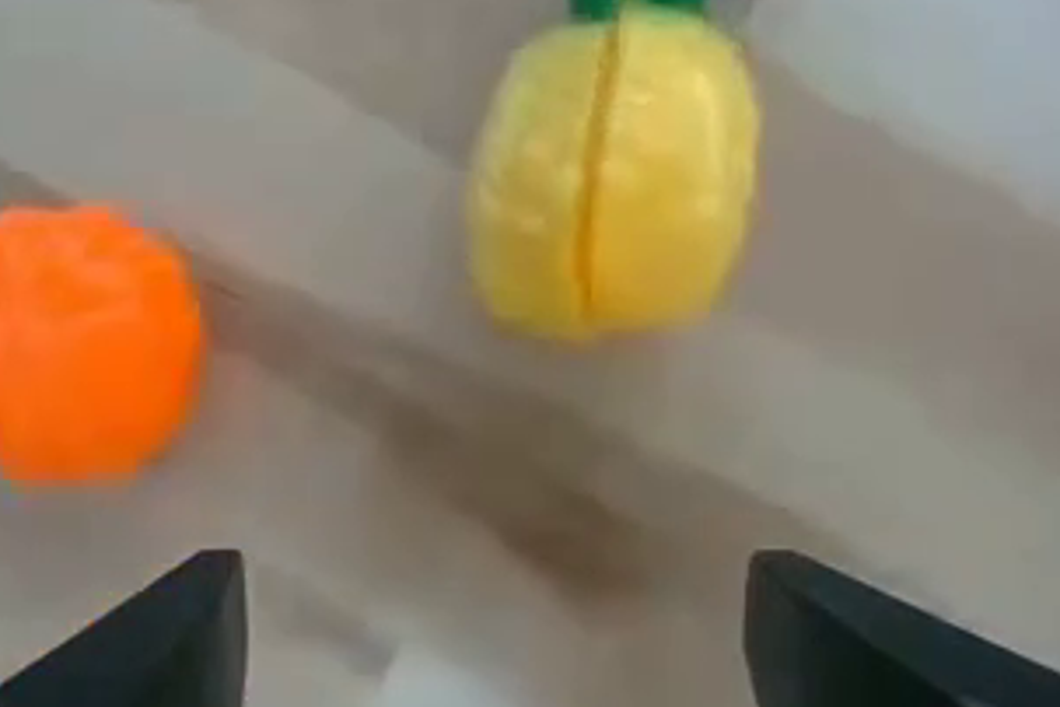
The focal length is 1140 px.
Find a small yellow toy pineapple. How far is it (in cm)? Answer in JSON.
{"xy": [613, 169], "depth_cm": 17.5}
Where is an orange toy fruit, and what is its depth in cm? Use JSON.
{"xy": [61, 337], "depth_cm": 19.1}
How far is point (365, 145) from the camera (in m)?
0.224
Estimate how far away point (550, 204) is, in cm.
17.9
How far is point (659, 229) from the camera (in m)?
0.177
